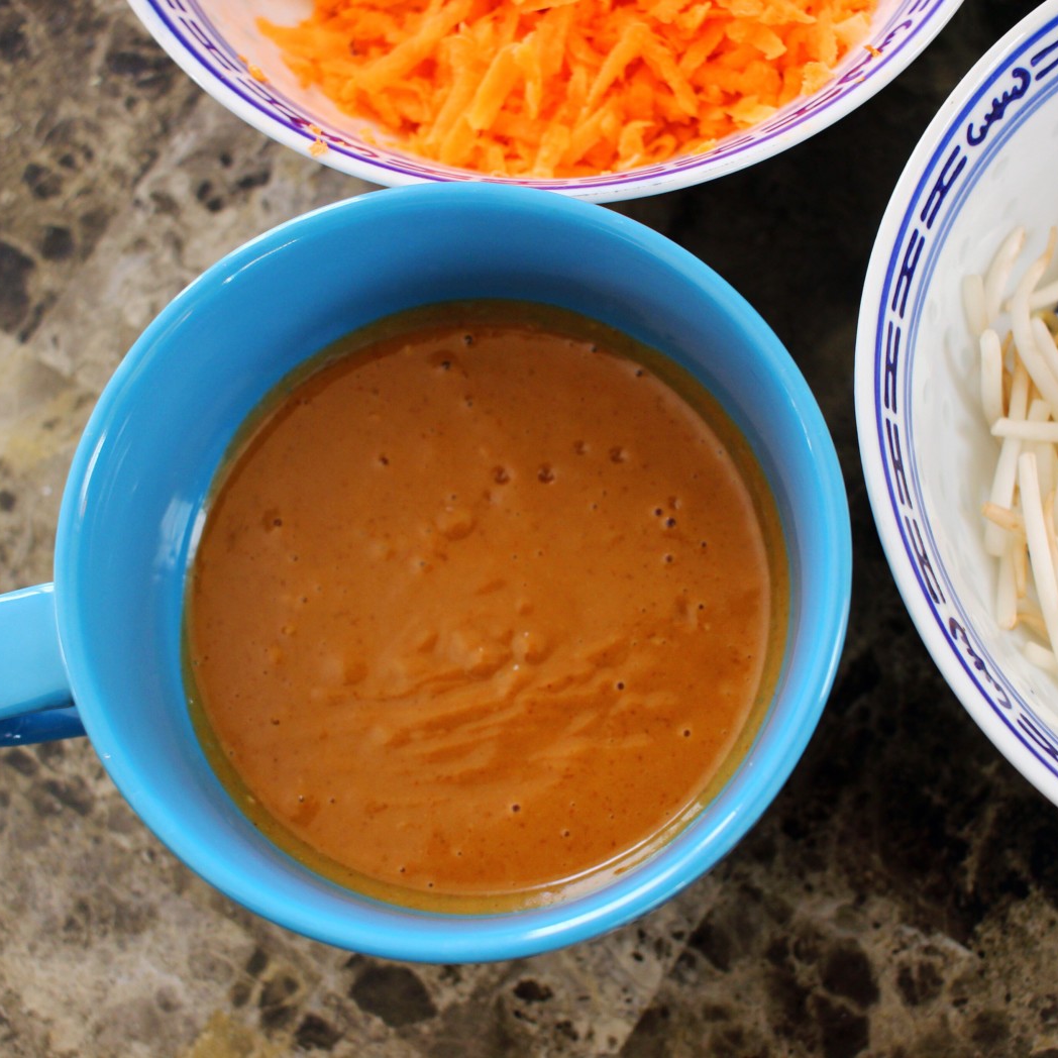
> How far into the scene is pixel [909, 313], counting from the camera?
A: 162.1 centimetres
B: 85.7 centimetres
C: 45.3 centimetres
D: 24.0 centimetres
D
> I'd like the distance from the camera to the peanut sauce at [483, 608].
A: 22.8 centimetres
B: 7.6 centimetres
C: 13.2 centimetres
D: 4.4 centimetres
A
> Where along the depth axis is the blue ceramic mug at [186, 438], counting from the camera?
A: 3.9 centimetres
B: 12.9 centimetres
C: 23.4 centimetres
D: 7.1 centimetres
C
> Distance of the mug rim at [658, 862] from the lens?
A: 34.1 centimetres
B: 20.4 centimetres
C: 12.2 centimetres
B
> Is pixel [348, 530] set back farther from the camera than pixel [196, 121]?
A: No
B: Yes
A
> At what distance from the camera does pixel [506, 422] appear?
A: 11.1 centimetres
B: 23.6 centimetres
B
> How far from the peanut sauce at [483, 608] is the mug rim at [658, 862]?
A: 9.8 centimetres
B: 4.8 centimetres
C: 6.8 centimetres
B
